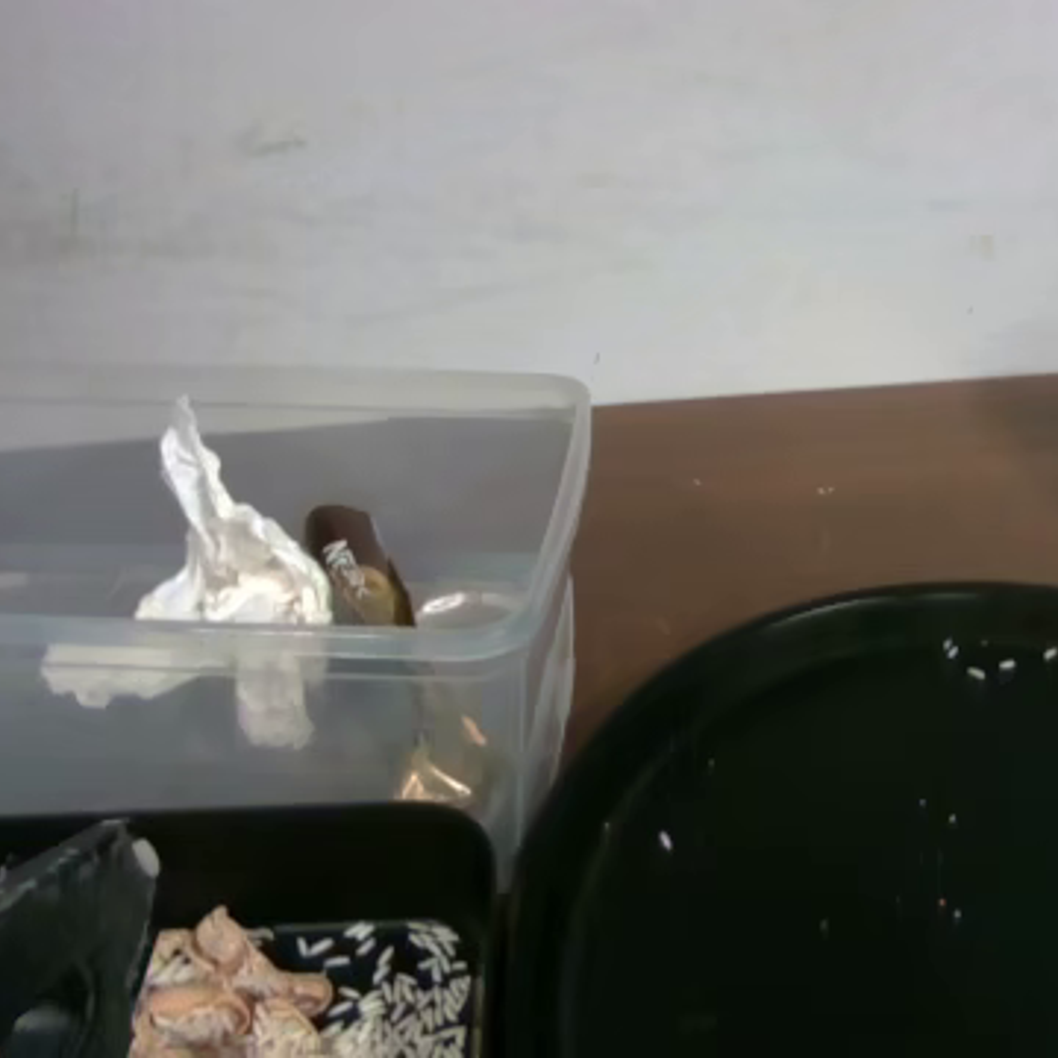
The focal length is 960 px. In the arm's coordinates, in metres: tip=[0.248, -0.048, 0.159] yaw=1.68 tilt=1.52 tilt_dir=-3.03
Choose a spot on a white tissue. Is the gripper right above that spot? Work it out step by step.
White tissue: at (248, 583)
Spot straight below the gripper: below the image
Gap right in the image: about -0.137 m
Gap up in the image: about 0.228 m
Image right, in the arm's axes = (cos(yaw), sin(yaw)) = (cos(1.68), sin(1.68)) = (-0.109, 0.994)
Image up, in the arm's axes = (-sin(yaw), cos(yaw)) = (-0.994, -0.109)
Move = gap right * image right + gap up * image up = -0.137 * (-0.109, 0.994) + 0.228 * (-0.994, -0.109) = (-0.212, -0.161) m
New position = tip + move = (0.248, -0.048) + (-0.212, -0.161) = (0.036, -0.209) m
Length of the move = sqrt((-0.212)^2 + (-0.161)^2) = 0.266 m
Lined up (within 0.02 m)? 0.266 >= 0.02, so no
